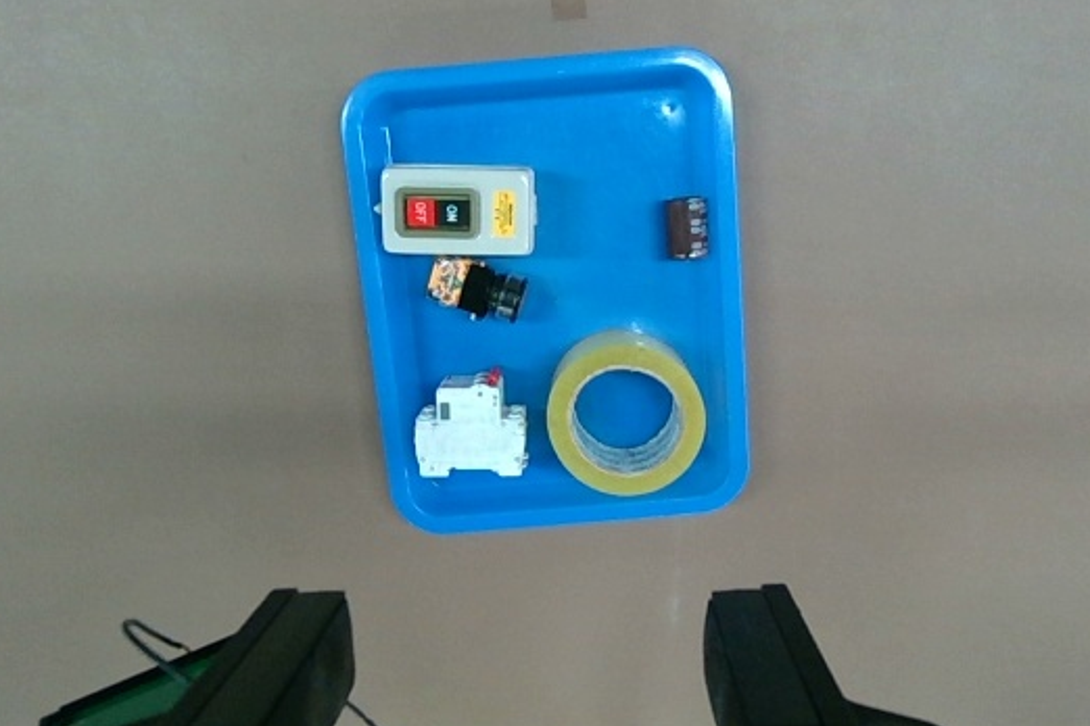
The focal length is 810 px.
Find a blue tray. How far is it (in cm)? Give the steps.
Pixel: (619, 134)
Opposite edges: (532, 61), (571, 522)
Size in the image = sqrt((571 - 532)^2 + (522 - 61)^2) = 463 px
True size: about 33.1 cm
Distance = focal length * true size / size in the image = 810 * 33.1 / 463 = 57.9 cm
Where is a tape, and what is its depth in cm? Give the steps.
Pixel: (623, 472)
Opposite edges: (626, 330), (626, 495)
Size in the image = 495 - 330 = 165 px
True size: about 11.8 cm
Distance = focal length * true size / size in the image = 810 * 11.8 / 165 = 57.9 cm
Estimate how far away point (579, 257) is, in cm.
59.1
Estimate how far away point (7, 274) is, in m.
0.590
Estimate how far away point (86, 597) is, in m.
0.644
